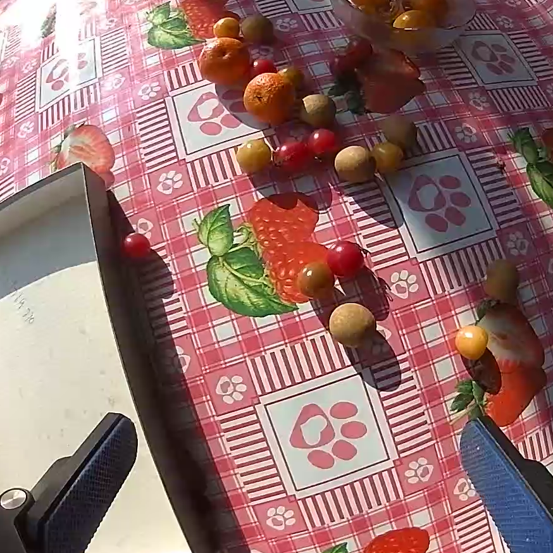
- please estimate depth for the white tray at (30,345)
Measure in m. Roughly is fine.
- Approximately 0.24 metres.
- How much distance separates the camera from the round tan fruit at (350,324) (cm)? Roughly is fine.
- I'd estimate 22 centimetres.
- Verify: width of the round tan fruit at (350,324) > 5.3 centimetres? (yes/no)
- no
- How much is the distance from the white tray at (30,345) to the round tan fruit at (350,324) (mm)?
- Roughly 224 millimetres.
